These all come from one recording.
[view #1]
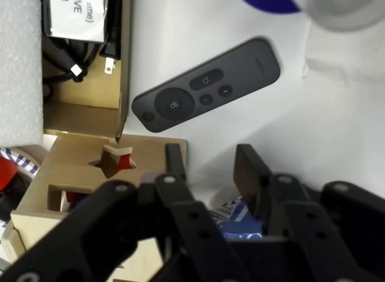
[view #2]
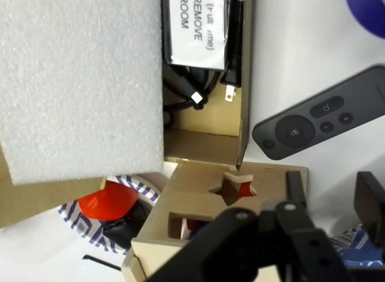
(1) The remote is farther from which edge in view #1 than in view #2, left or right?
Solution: Right
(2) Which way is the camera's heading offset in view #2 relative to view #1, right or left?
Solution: Left
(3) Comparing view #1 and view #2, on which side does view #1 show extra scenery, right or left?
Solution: Right
